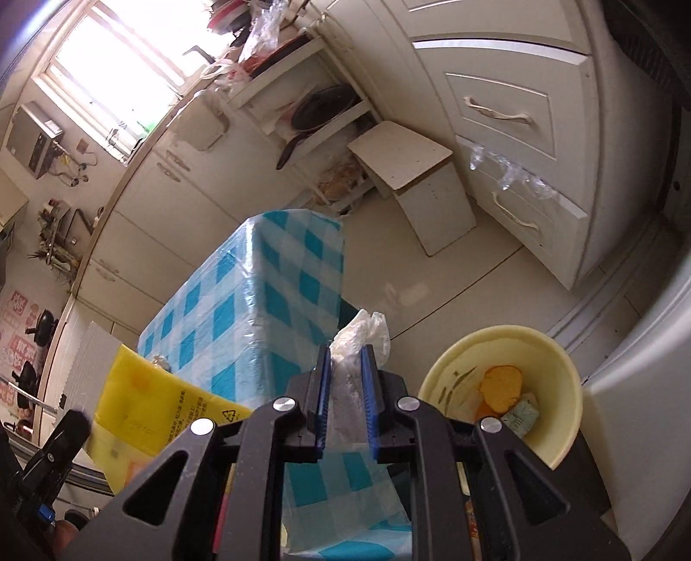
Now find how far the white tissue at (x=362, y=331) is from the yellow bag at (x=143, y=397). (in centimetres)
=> About 12.7 centimeters.
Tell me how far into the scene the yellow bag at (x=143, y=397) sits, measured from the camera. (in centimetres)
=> About 10.4 centimeters.
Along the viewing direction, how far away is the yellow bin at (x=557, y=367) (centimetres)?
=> About 24.3 centimeters.
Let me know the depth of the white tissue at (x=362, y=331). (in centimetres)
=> About 13.0 centimeters.
